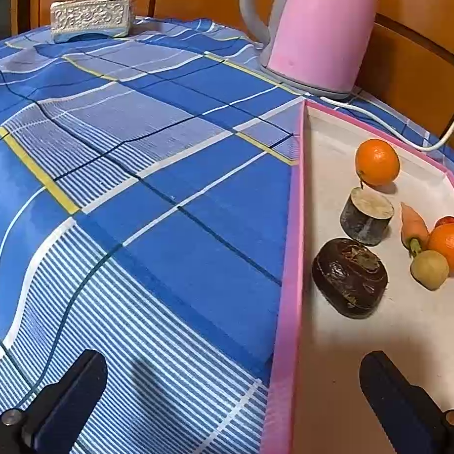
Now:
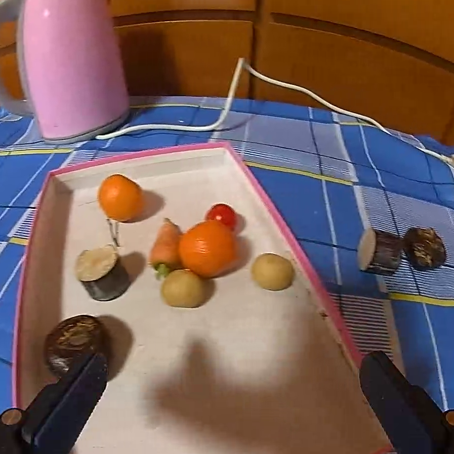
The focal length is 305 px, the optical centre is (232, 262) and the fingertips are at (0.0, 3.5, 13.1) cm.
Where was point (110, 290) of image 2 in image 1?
[373, 236]
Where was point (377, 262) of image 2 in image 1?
out of view
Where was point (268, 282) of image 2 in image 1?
out of view
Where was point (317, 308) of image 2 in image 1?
out of view
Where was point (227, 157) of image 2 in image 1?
[445, 182]
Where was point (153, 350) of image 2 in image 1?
[400, 309]
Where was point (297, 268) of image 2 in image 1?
out of view
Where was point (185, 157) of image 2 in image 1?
[413, 162]
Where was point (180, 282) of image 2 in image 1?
[439, 262]
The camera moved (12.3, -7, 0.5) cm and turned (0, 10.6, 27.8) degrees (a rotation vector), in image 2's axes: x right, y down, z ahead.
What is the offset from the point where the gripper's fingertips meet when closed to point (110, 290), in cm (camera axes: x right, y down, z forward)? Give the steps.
In image 1: (373, 236)
Lens distortion: too large to triangulate
Depth by eye ≈ 19.5 cm
Right of the camera ≈ -8.3 cm
Down from the camera ≈ 1.9 cm
From the fingertips = (right, down, depth) - fingertips = (-8.3, 1.9, 19.5) - (0.0, 3.5, 13.1) = (-8.3, -1.6, 6.4) cm
Would the fingertips close on that exact spot? no
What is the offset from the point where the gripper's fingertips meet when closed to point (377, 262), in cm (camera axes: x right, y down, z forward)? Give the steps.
In image 1: out of view, so can't triangulate
Depth by eye ≈ 22.1 cm
Right of the camera ≈ 11.4 cm
Down from the camera ≈ 0.0 cm
From the fingertips = (right, down, depth) - fingertips = (11.4, 0.0, 22.1) - (0.0, 3.5, 13.1) = (11.4, -3.5, 9.0) cm
Would the fingertips close on that exact spot? no
